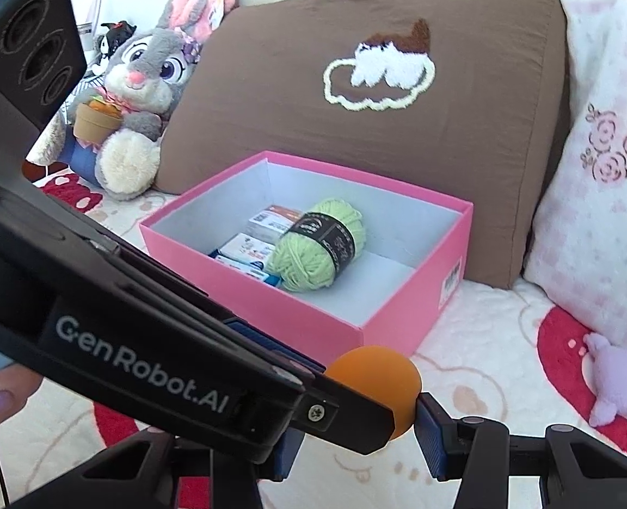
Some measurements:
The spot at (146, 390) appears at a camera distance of 63 mm.
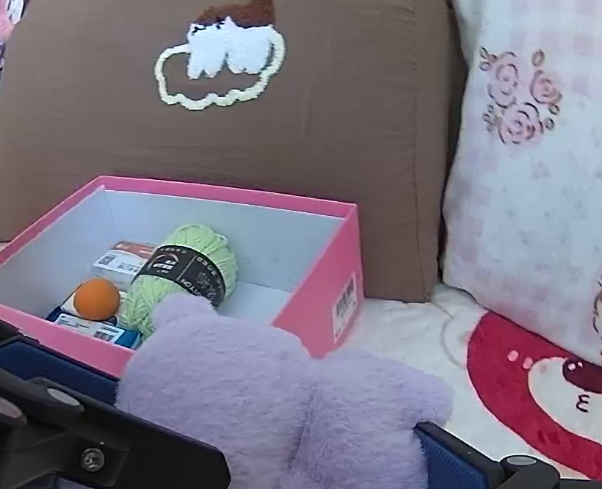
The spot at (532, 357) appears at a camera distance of 431 mm.
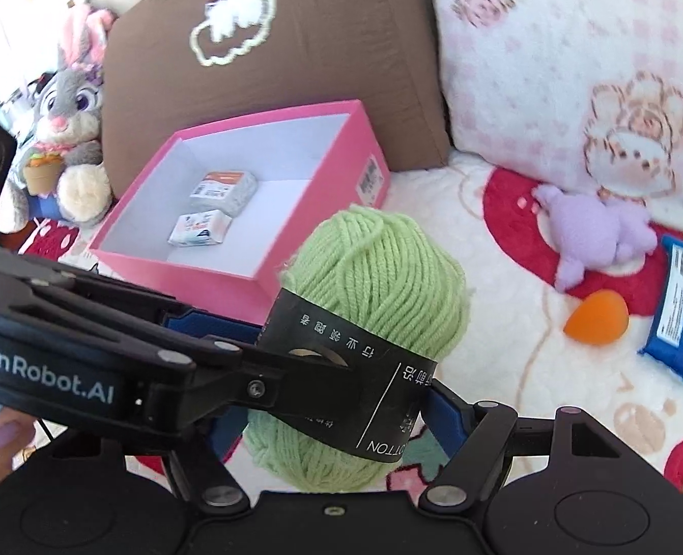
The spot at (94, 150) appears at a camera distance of 628 mm.
